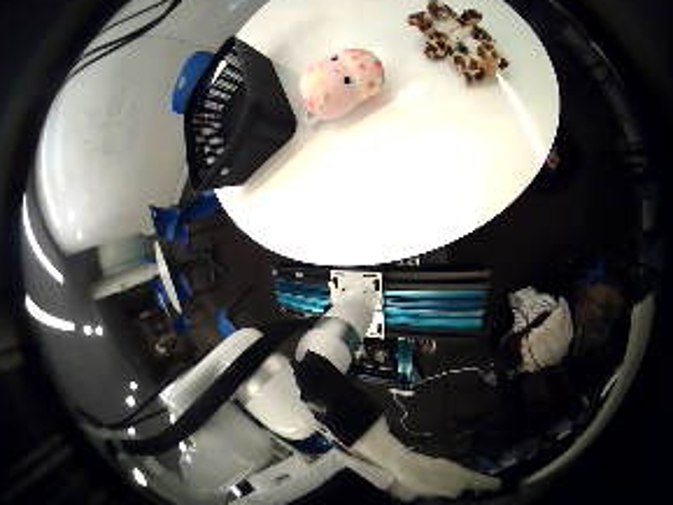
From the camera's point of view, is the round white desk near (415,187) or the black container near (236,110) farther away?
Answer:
The black container
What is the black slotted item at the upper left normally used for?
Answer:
Storage
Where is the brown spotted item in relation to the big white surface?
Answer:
The brown spotted item is on the big white surface.
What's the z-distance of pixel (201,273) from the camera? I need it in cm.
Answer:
277.1cm
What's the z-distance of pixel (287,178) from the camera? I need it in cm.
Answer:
36.4cm
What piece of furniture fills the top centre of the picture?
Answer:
Table
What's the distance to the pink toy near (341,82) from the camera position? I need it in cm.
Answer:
17.9cm
